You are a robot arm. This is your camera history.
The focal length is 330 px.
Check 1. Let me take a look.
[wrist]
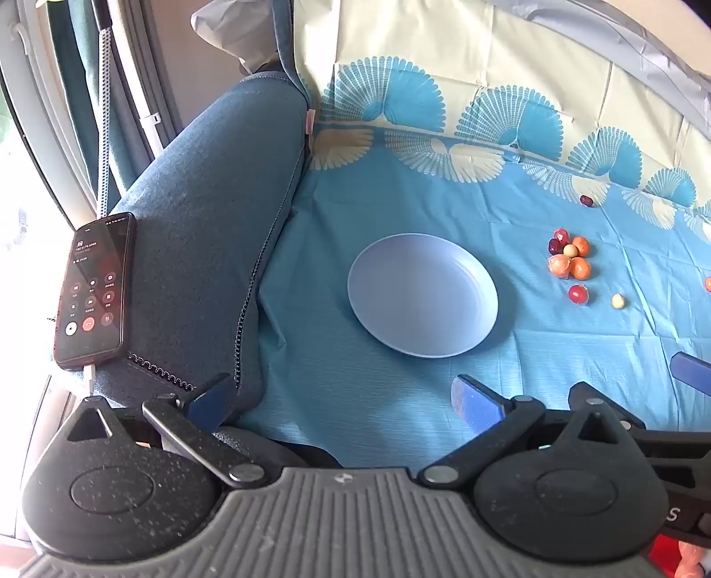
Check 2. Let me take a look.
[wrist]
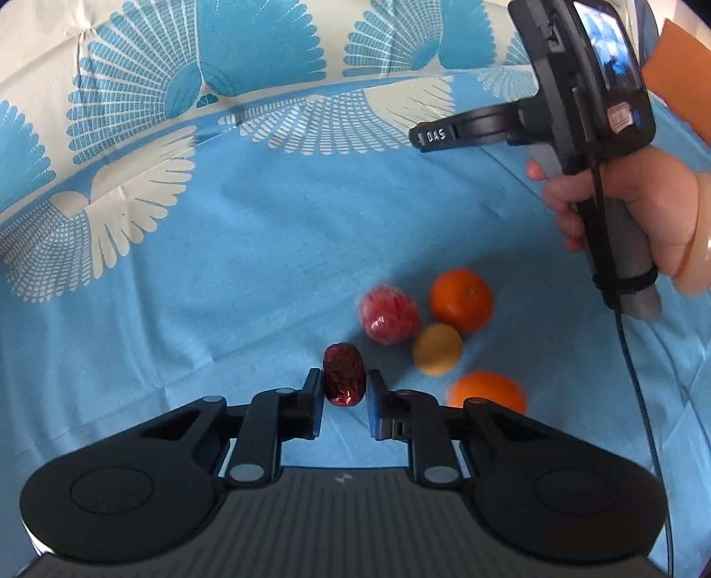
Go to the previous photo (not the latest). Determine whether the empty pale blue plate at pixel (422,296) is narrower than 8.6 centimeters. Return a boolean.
false
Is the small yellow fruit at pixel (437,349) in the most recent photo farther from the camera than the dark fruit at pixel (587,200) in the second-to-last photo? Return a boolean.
false
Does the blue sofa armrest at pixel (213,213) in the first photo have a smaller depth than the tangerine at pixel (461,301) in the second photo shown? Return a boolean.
false
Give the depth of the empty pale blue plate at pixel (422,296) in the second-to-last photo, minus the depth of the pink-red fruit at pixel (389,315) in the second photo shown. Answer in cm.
26.9
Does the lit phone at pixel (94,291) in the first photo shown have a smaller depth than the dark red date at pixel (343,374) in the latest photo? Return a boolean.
false
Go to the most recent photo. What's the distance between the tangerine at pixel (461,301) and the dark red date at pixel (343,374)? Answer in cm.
7.6
